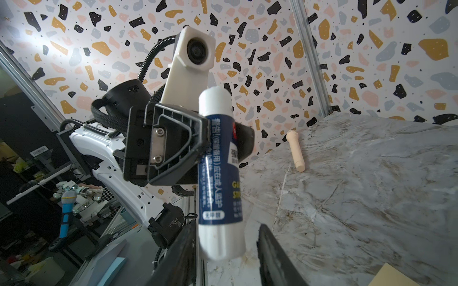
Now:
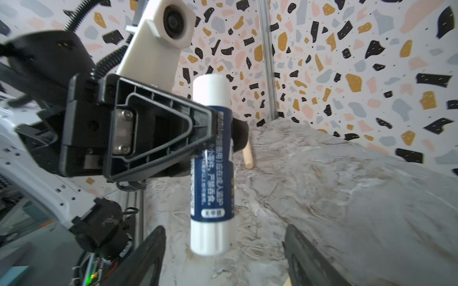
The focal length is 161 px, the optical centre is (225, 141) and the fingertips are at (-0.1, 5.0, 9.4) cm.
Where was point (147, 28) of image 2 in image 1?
[178, 62]
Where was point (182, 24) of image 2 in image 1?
[205, 50]
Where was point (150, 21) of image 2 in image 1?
[178, 56]
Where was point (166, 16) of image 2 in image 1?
[189, 48]
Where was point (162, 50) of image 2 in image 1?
[192, 75]
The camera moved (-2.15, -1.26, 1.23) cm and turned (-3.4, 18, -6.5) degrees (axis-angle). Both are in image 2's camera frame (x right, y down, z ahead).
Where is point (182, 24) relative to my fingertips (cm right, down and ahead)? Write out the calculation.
In image 1: (205, 50)
Lens distortion: small
Corrected for the turn = (205, 50) rotated by (3.4, -18, 6.5) degrees = (161, 23)
Parallax in x = 161 - 182 = -21 px
Pixels from centre = 161 - 225 = -64 px
Depth = (focal length * move right - pixels from centre * move ahead) / parallax = (161 * (-2.15) - (-64) * 1.23) / (-21) = (-346.15 - (-78.72)) / (-21) = -267.43 / (-21) = 12.7 cm
Right of the camera: about -3.4 cm
Down from the camera: about -8.7 cm
Offset = (right, down, depth) - fingertips = (-3.4, -8.7, 12.7) - (-0.1, 5.0, 9.4) = (-3.3, -13.7, 3.3) cm
Between the fingers? no
